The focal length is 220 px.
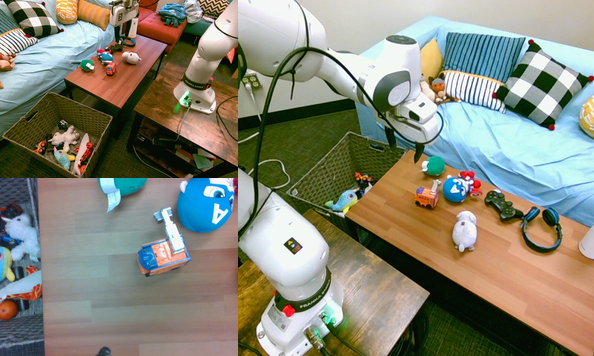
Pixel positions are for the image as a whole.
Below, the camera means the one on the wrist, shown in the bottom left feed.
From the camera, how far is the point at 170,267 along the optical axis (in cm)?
37.6

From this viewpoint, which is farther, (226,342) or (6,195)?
(6,195)

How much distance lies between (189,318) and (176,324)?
0.026 metres

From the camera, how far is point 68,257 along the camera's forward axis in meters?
0.437

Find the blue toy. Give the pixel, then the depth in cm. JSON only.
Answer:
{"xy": [203, 204], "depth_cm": 36.6}

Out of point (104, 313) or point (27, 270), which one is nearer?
point (104, 313)

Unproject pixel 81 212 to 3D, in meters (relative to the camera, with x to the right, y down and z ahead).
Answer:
(-0.075, -0.102, 0.441)

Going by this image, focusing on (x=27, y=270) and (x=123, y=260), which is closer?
(x=123, y=260)

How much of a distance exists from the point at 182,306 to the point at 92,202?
0.862 feet

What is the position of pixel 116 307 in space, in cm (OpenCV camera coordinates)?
(-0.5, 8.2, 42.6)

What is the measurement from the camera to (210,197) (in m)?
0.361

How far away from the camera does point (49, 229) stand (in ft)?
1.451

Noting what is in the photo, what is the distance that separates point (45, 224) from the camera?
1.453ft

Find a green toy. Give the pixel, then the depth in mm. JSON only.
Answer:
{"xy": [122, 185], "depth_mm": 394}

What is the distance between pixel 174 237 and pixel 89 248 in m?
0.169

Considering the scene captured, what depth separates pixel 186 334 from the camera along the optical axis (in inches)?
16.48

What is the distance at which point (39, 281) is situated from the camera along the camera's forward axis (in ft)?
2.824

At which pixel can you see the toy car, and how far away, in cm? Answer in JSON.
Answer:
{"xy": [164, 257], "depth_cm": 36.0}

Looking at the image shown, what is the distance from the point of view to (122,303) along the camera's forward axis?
426 mm

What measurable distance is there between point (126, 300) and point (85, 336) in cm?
10.3
